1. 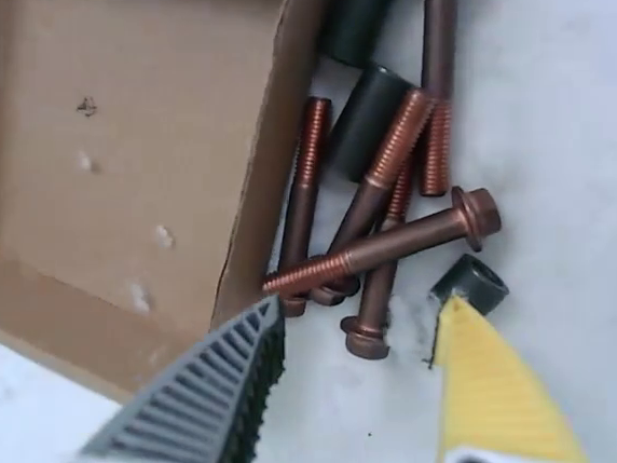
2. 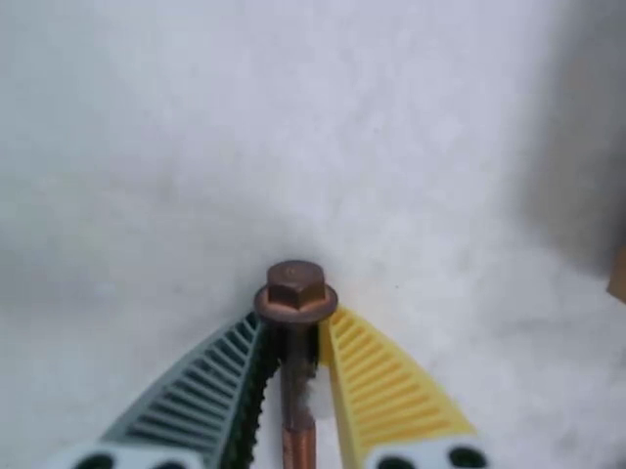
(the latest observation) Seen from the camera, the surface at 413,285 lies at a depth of 0.128 m.
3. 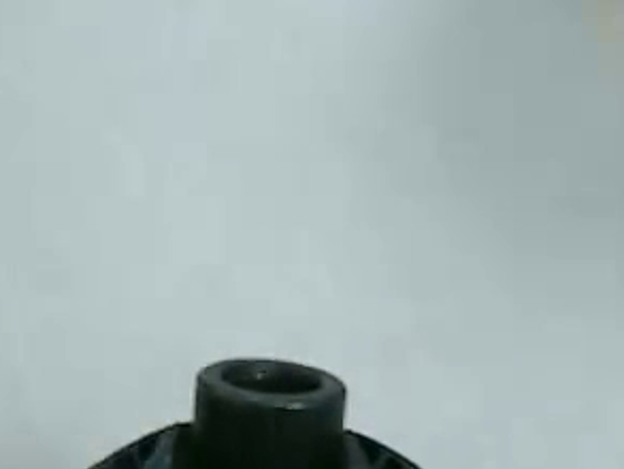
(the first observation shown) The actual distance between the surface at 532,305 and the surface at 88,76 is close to 0.189 m.
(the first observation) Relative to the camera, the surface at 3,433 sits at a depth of 0.259 m.
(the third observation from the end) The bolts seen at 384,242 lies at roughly 0.156 m from the camera.
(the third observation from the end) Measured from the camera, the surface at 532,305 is 0.160 m away.
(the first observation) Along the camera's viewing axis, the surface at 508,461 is 0.077 m out.
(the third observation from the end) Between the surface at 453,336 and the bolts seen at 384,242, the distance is 0.050 m.
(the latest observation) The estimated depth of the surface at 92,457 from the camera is 0.200 m.
